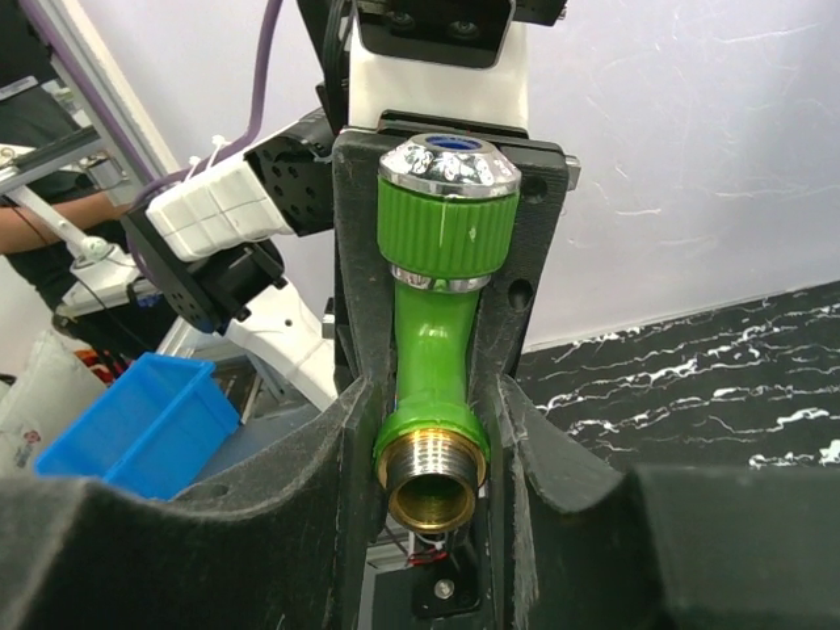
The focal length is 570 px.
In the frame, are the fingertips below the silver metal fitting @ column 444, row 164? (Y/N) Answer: Y
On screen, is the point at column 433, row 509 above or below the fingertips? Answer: below
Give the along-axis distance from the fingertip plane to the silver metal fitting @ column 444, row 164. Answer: ~3.8 centimetres
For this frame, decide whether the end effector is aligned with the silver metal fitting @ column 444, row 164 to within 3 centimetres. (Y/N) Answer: N
